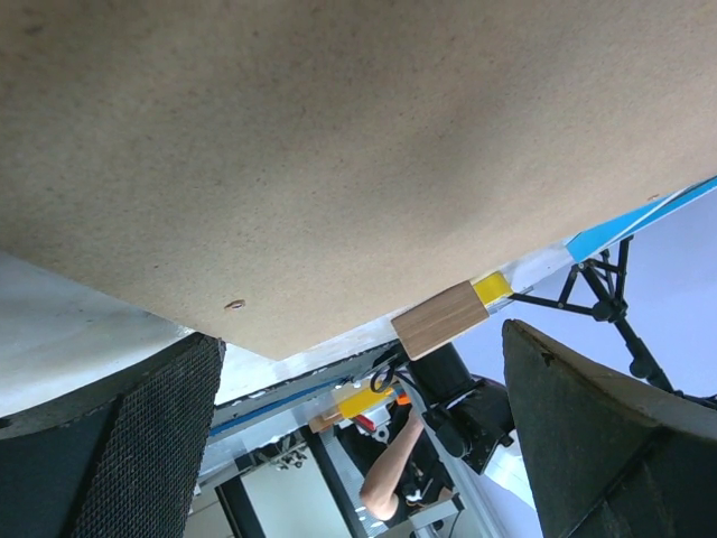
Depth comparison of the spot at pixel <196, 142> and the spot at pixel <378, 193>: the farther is the spot at pixel <378, 193>.
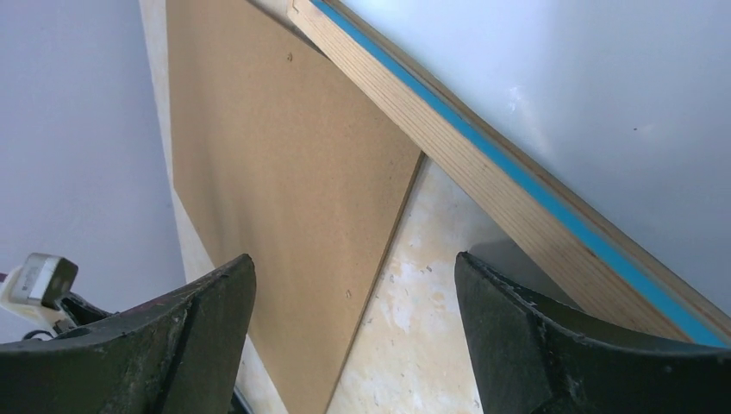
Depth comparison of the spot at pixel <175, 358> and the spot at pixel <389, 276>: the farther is the spot at pixel <389, 276>.
